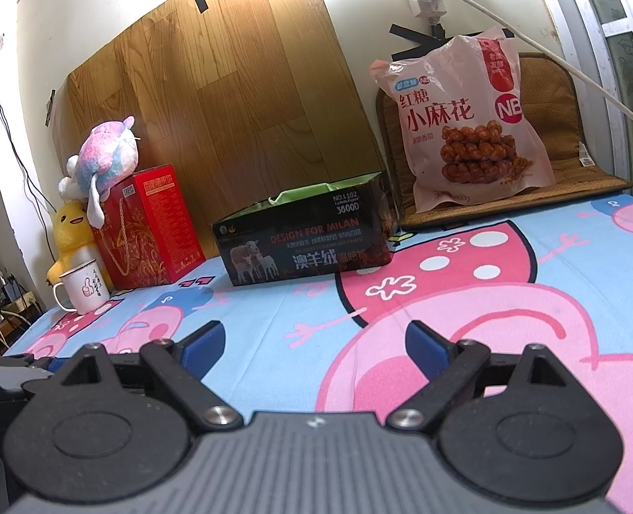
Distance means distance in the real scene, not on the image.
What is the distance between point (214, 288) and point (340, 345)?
0.793ft

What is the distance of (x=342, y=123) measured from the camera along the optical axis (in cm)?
45.9

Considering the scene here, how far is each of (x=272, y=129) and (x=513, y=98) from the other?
36.9cm

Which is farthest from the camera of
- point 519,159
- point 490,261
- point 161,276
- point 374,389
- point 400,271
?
point 161,276

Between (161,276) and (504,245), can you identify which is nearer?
(504,245)

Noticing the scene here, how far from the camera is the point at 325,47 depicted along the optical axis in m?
0.407

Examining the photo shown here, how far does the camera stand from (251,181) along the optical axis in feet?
1.744

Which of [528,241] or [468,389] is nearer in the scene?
[468,389]

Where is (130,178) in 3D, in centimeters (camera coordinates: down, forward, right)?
(-12.5, 43.5, -30.2)

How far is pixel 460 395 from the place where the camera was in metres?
0.064

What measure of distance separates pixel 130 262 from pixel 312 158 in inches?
14.96

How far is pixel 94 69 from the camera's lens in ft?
1.563

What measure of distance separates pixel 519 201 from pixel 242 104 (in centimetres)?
43.8

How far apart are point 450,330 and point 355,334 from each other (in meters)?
0.066

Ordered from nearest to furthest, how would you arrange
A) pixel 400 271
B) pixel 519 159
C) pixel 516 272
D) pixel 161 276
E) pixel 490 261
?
pixel 516 272 < pixel 490 261 < pixel 400 271 < pixel 519 159 < pixel 161 276

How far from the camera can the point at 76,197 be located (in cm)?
48.0

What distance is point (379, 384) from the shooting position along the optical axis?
0.162 meters

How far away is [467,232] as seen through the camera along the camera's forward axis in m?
0.310

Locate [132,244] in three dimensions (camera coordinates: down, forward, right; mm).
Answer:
(-20, 490, -326)

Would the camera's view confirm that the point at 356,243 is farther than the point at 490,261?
Yes

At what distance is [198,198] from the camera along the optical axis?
22.26 inches

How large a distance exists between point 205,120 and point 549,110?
1.952ft

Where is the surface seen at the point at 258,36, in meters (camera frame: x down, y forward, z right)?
(-0.363, 0.420, -0.096)
